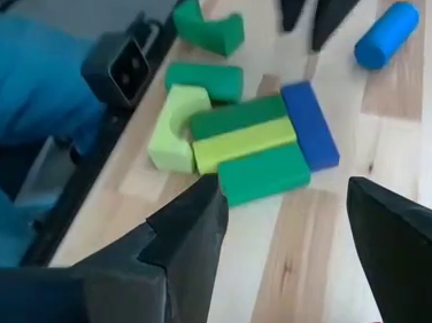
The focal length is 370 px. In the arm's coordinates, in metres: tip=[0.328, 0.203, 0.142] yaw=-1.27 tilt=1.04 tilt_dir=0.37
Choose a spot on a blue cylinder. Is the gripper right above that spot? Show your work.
Blue cylinder: at (386, 33)
Going straight down, the gripper lands at: (298, 308)
Gap right in the picture ≈ 0.088 m
Gap up in the picture ≈ 0.199 m
Picture right, in the arm's axes = (cos(yaw), sin(yaw)) = (cos(-1.27), sin(-1.27)) = (0.296, -0.955)
Picture up, in the arm's axes = (-sin(yaw), cos(yaw)) = (0.955, 0.296)
Move = gap right × picture right + gap up × picture up = 0.088 × (0.296, -0.955) + 0.199 × (0.955, 0.296) = (0.216, -0.025) m
Target = tip + move = (0.328, 0.203) + (0.216, -0.025) = (0.544, 0.178) m
Distance to move = √(0.216² + (-0.025)²) = 0.217 m
Lined up (within 0.02 m)? 0.217 ≥ 0.02, so no
